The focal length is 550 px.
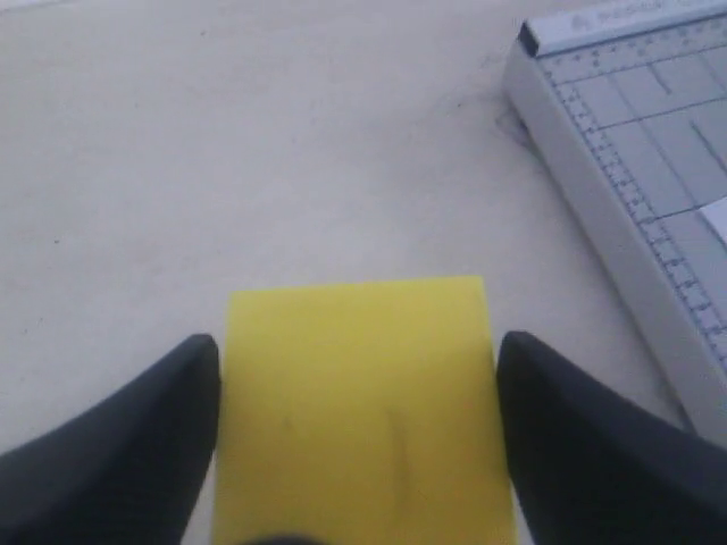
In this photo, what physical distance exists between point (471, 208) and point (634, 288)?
84mm

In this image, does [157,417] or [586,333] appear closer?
[157,417]

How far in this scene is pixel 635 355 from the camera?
245mm

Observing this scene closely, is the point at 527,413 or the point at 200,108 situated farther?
the point at 200,108

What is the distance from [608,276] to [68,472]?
0.815 feet

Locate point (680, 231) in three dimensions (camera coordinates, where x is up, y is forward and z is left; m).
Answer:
(0.007, 0.232, -0.136)

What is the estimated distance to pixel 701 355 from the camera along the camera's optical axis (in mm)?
210

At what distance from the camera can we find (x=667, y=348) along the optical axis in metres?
0.226

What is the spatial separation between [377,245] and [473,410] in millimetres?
162

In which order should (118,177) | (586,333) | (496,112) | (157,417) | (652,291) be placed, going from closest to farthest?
(157,417) < (652,291) < (586,333) < (118,177) < (496,112)

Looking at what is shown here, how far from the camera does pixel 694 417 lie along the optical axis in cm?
22.0

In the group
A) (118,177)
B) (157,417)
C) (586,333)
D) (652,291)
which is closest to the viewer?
(157,417)

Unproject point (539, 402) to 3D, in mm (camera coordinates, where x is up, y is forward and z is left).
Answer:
(-28, 99, -33)

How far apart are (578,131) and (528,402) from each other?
191mm

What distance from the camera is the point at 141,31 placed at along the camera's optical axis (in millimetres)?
344

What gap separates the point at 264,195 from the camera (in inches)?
11.25

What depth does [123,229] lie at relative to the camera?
10.87 inches

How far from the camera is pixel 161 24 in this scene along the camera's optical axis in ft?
1.139

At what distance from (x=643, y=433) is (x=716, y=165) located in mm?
217

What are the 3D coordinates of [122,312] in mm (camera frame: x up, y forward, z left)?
(-30, 255, 108)

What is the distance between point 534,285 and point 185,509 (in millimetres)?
201

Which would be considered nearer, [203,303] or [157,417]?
[157,417]

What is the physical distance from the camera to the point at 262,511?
10.8 centimetres
